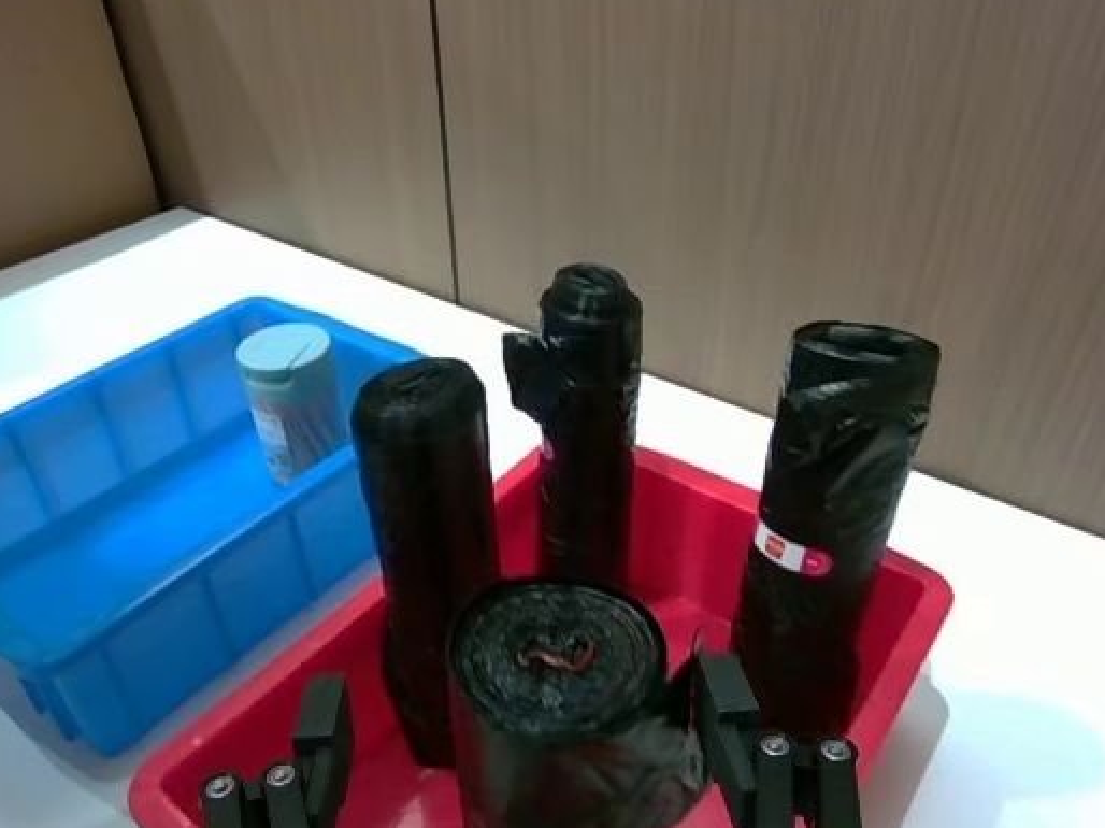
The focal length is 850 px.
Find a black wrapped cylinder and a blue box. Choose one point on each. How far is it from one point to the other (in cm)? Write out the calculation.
Black wrapped cylinder: pixel (562, 732), depth ≈ 15.9 cm
Blue box: pixel (16, 530), depth ≈ 43.7 cm
Offset across the image ≈ 26.4 cm
Depth offset = 43.7 - 15.9 = 27.8 cm
Total distance = √(offset across the image² + depth offset²) = √(26.4² + 27.8²) = 38.3 cm
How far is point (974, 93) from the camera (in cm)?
37.0
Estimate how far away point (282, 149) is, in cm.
70.1
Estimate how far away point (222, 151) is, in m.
0.759
